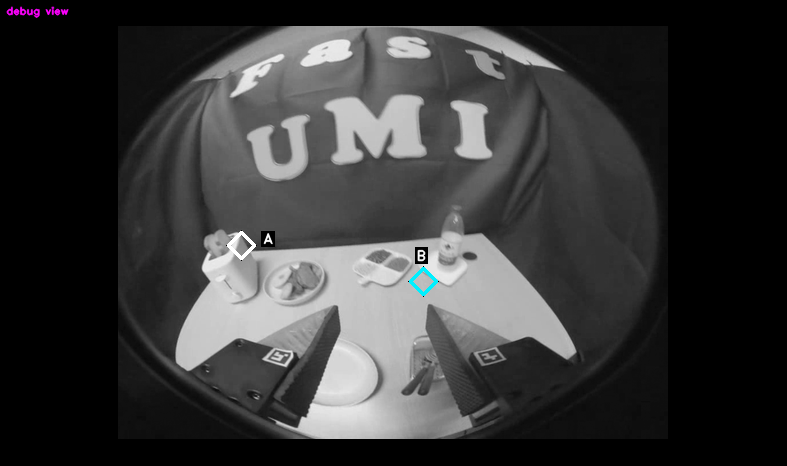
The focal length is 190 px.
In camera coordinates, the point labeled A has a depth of 46.5cm.
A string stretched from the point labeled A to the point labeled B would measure 60.1cm.
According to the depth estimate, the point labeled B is 53.8cm from the camera.
